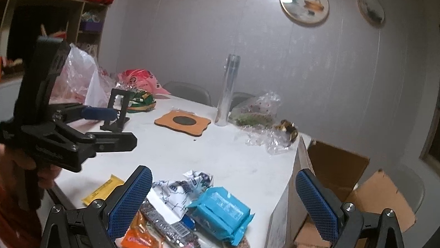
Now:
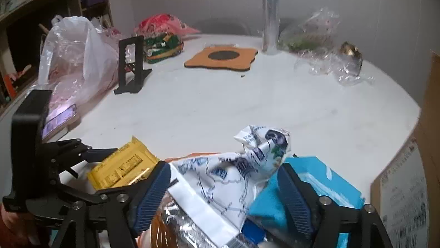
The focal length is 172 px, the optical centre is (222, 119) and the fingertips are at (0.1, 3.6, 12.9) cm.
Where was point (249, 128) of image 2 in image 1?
[191, 171]
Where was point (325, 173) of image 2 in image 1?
[226, 195]
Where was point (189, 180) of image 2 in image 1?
[156, 191]
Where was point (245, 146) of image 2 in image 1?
[187, 180]
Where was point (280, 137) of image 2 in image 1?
[206, 176]
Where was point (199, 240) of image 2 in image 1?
[158, 219]
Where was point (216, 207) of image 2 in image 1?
[169, 205]
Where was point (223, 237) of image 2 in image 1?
[171, 220]
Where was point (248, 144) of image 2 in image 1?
[189, 177]
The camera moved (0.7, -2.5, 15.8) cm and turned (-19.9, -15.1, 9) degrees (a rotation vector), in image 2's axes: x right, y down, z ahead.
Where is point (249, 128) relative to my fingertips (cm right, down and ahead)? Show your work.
In image 1: (191, 171)
Lens distortion: too large to triangulate
Estimated depth ~ 19.3 cm
Right of the camera = (x - centre x) * depth / focal length = (249 - 222) * 19.3 / 172 = 3.0 cm
Down from the camera = (y - centre y) * depth / focal length = (128 - 119) * 19.3 / 172 = 1.0 cm
From the fingertips = (right, down, depth) - fingertips = (3.0, 1.0, 19.3) - (0.1, 3.6, 12.9) = (2.9, -2.6, 6.4) cm
Would the fingertips close on that exact spot? no
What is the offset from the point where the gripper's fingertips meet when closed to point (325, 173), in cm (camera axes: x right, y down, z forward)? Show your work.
In image 1: (226, 195)
Lens distortion: too large to triangulate
Estimated depth ~ 11.8 cm
Right of the camera ~ 8.5 cm
Down from the camera ~ 4.4 cm
From the fingertips = (right, down, depth) - fingertips = (8.5, 4.4, 11.8) - (0.1, 3.6, 12.9) = (8.4, 0.8, -1.1) cm
Would the fingertips close on that exact spot? no
